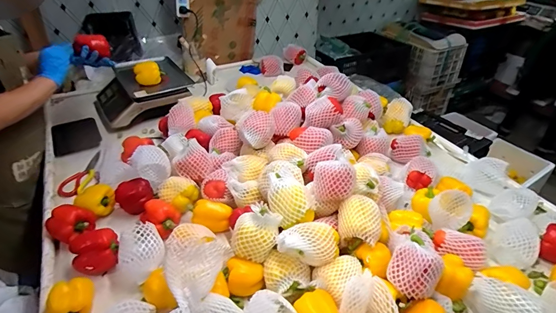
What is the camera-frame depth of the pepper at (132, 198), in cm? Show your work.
Edges: (114, 195), (154, 195)
Physical size across the line of sight ≈ 10.4 cm
Apparent size = 154 - 114 = 40 px
Focal length ≈ 350 px
Depth = focal length · physical size / apparent size = 350 · 10.4 / 40 = 91.0 cm
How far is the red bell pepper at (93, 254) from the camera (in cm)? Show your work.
Edges: (69, 249), (118, 249)
Physical size across the line of sight ≈ 10.8 cm
Apparent size = 118 - 69 = 49 px
Depth = focal length · physical size / apparent size = 350 · 10.8 / 49 = 77.1 cm
